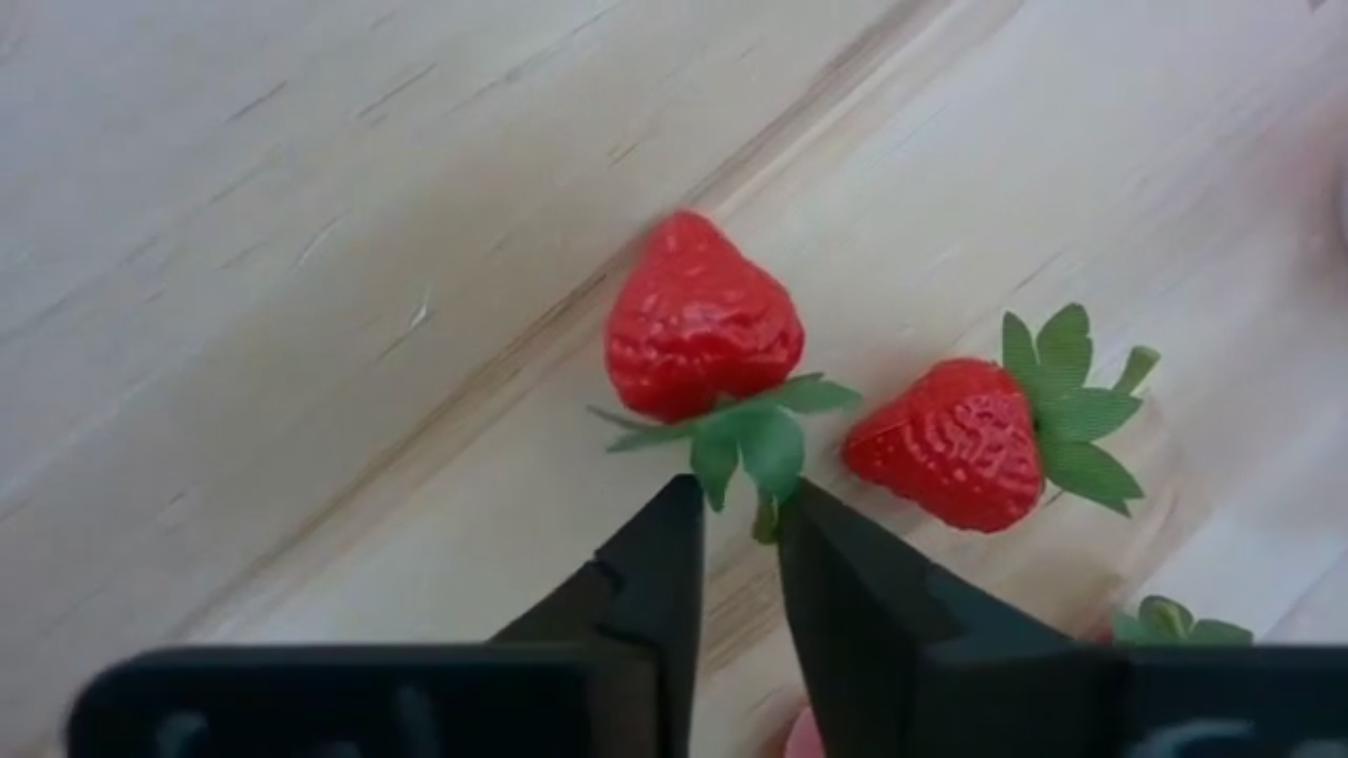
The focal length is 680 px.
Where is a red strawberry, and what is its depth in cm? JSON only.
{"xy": [704, 335], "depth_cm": 9.9}
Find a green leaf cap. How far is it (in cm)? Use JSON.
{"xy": [1079, 411], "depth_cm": 14.1}
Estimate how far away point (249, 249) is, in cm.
11.4
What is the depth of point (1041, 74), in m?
0.144
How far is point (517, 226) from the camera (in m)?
0.124
